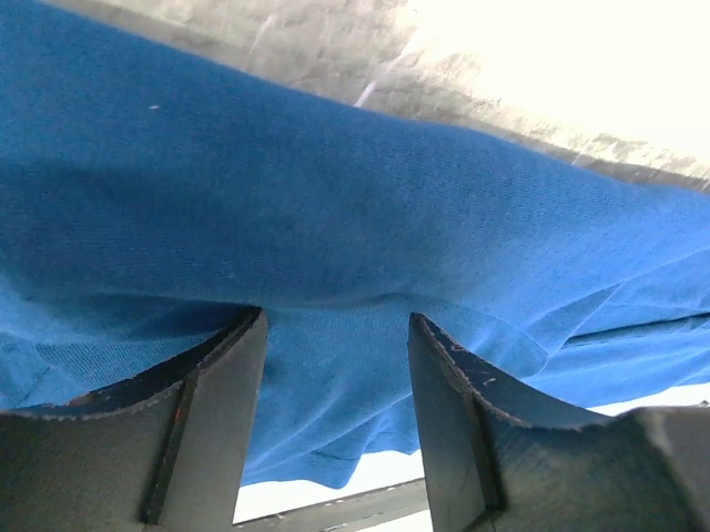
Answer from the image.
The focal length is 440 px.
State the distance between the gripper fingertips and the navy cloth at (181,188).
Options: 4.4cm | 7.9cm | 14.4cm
7.9cm
